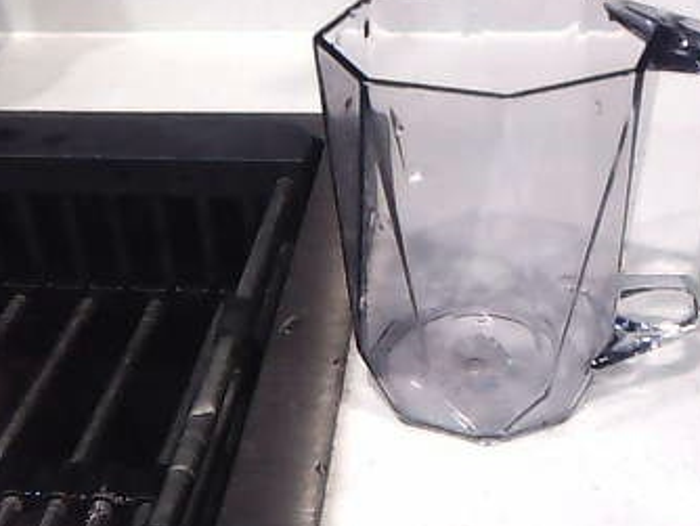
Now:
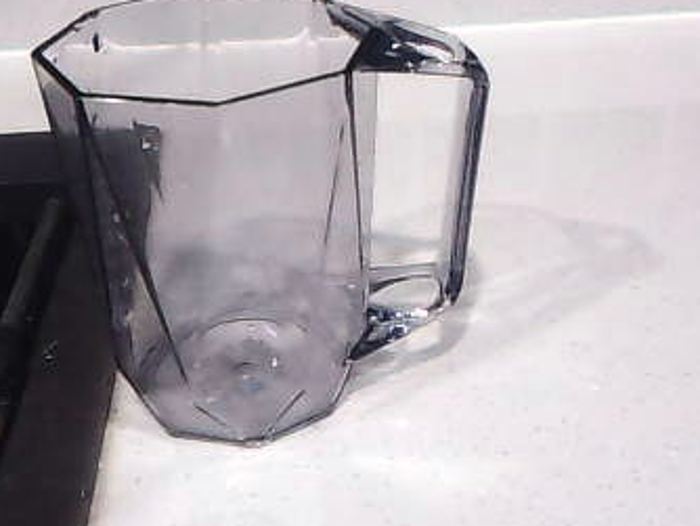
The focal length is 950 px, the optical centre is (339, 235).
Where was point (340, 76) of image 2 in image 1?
[631, 74]
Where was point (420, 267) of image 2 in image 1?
[669, 278]
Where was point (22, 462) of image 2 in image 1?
[262, 430]
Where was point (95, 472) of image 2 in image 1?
[330, 449]
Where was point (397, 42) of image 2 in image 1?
[686, 41]
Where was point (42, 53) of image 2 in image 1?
[324, 36]
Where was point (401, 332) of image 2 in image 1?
[649, 345]
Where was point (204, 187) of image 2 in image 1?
[476, 178]
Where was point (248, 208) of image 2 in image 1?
[517, 203]
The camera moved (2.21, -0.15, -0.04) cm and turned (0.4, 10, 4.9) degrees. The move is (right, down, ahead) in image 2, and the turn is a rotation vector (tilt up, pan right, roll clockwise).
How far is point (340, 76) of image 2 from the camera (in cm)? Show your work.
Match in image 1: (631, 74)
Lens distortion: small
Corrected for the turn = (631, 74) rotated by (-0.4, -10, -4.9) degrees = (443, 70)
Shift in x = 443 − 340 = 103 px
Pixels from centre = 443 − 339 = 104 px
Depth = (focal length × move right − pixels from centre × move ahead) / shift = (950 × 2.21 − 104 × (-0.04)) / 103 = (2099.5 − (-4.16)) / 103 = 2103.66 / 103 = 20.4 cm
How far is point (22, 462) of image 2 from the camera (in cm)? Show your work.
Match in image 1: (262, 430)
Lens distortion: small
Corrected for the turn = (262, 430) rotated by (-0.4, -10, -4.9) degrees = (109, 456)
Shift in x = 109 − 22 = 87 px
Pixels from centre = 109 − 339 = -230 px
Depth = (focal length × move right − pixels from centre × move ahead) / shift = (950 × 2.21 − (-230) × (-0.04)) / 87 = (2099.5 − 9.2) / 87 = 2090.3 / 87 = 24.0 cm
